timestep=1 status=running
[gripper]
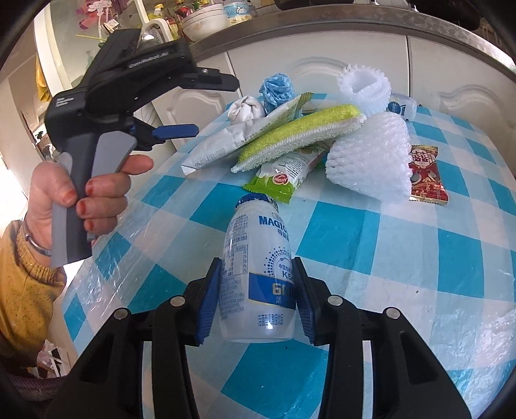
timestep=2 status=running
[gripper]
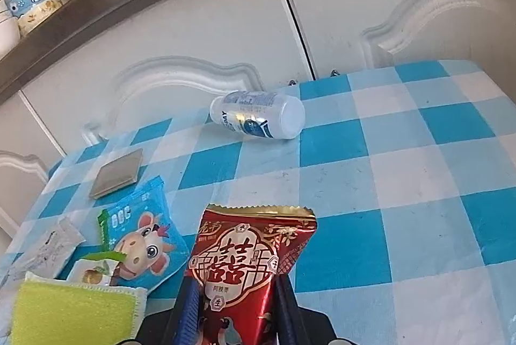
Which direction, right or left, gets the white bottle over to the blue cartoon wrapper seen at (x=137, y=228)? left
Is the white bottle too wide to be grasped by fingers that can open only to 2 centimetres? yes
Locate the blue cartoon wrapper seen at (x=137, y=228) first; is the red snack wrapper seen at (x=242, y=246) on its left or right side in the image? right
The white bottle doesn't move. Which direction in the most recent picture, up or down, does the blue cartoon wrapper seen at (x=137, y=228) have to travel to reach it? up
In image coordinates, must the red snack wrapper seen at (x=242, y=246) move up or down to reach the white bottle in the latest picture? up
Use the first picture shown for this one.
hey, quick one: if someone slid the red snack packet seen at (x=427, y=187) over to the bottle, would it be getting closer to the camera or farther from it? closer
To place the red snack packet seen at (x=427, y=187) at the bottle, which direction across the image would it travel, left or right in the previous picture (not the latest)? left
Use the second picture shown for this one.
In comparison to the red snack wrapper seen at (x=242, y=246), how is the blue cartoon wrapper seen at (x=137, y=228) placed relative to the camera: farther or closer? farther
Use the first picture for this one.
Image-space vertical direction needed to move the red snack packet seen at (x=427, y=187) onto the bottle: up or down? down
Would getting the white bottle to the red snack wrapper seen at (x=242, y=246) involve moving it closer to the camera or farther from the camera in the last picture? closer
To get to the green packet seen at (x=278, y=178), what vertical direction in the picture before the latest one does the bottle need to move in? up
